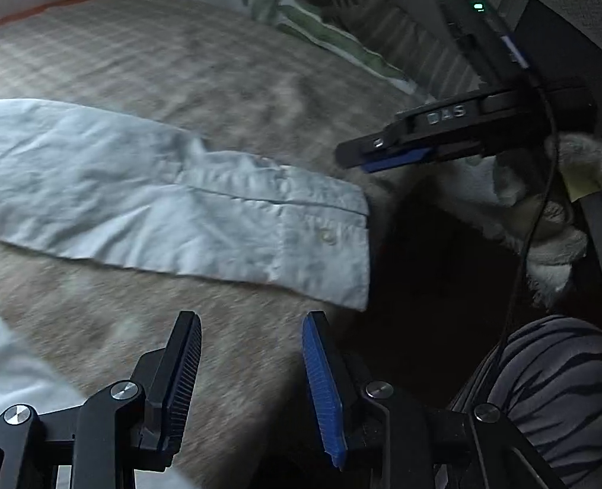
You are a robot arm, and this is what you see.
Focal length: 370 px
**Question:** depth check: the spot at (x=473, y=37) vs the beige checked blanket at (x=140, y=47), which is farther
**Answer:** My answer is the beige checked blanket at (x=140, y=47).

**Question:** Pick the nearer of the spot at (x=352, y=208) and the spot at (x=44, y=195).
**Answer:** Should be the spot at (x=44, y=195).

